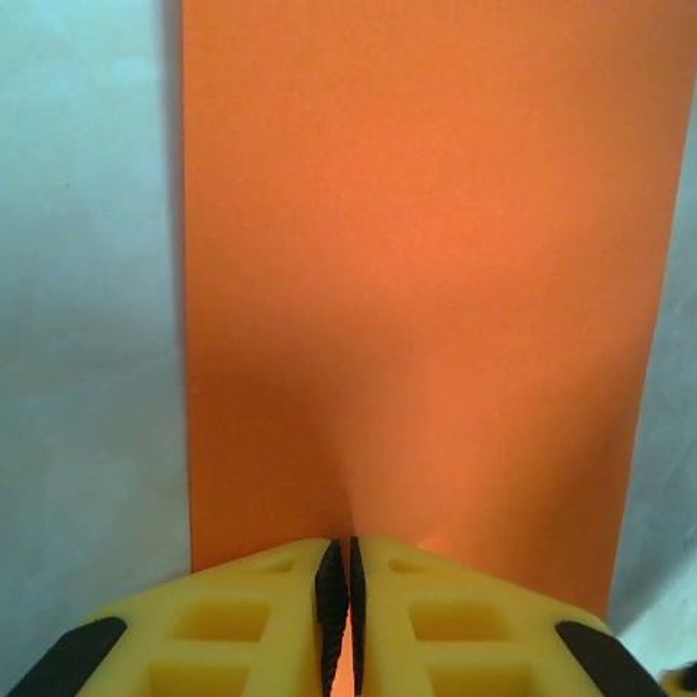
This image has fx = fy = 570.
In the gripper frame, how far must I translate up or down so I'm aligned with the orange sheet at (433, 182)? Up 0.057 m.
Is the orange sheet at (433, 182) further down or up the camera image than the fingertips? Up.
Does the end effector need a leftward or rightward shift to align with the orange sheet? Right.
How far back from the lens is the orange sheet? About 0.089 m.
